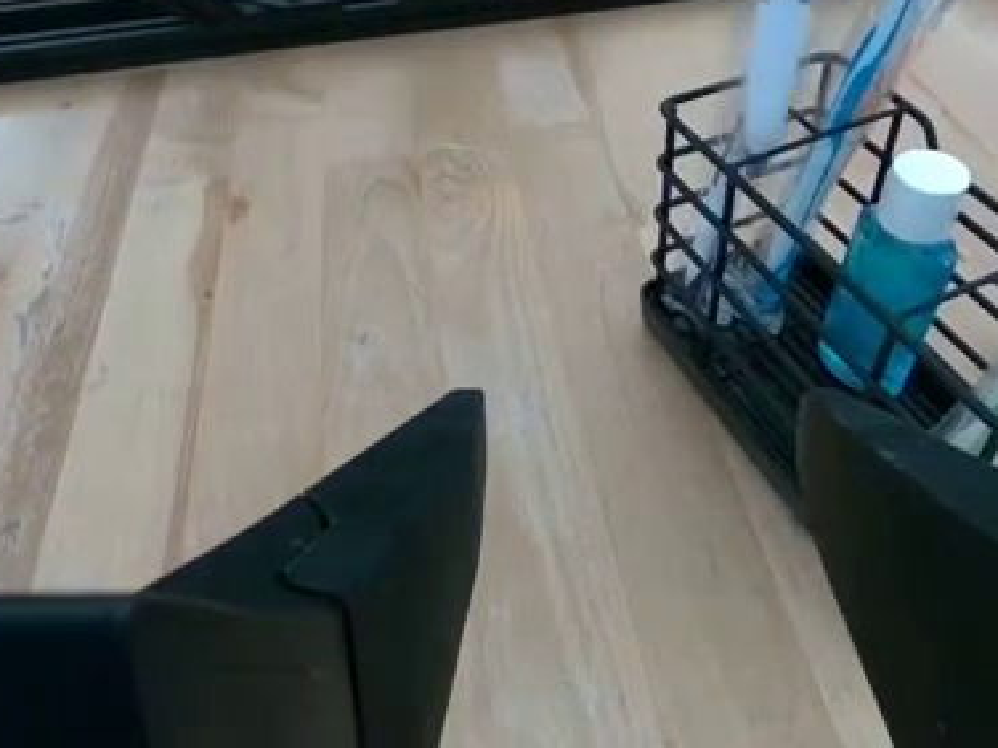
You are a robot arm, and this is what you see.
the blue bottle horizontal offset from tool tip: right: 0.09m
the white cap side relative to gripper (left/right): right
